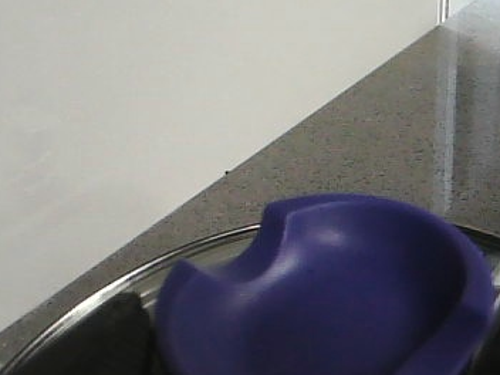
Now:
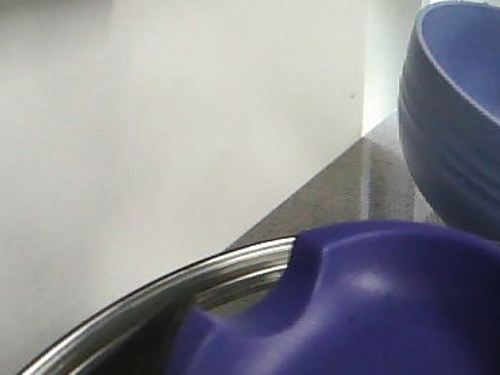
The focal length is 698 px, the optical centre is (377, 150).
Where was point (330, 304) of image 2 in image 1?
moved
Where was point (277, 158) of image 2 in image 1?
[335, 39]
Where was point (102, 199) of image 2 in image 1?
[115, 66]
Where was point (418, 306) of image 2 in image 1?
moved
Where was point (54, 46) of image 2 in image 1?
out of view
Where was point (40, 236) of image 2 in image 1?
[37, 103]
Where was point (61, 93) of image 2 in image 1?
out of view
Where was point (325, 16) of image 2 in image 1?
out of view
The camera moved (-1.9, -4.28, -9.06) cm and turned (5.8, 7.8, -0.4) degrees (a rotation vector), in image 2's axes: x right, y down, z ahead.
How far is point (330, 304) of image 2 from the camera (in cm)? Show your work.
Match in image 1: it moved, so can't triangulate
Estimated depth: about 10.6 cm
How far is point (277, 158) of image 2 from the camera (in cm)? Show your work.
Match in image 1: (335, 39)
Lens distortion: small
Corrected for the turn = (335, 39) rotated by (-5.8, -7.8, 0.4) degrees = (240, 109)
Disparity in y = 109 - 158 = -49 px
Pixels from centre = 109 - 150 = -41 px
Depth = (focal length * move down - pixels from centre * move ahead) / disparity = (698 * (-4.28) - (-41) * (-9.06)) / (-49) = (-2987.44 - 371.46) / (-49) = -3358.9 / (-49) = 68.5 cm
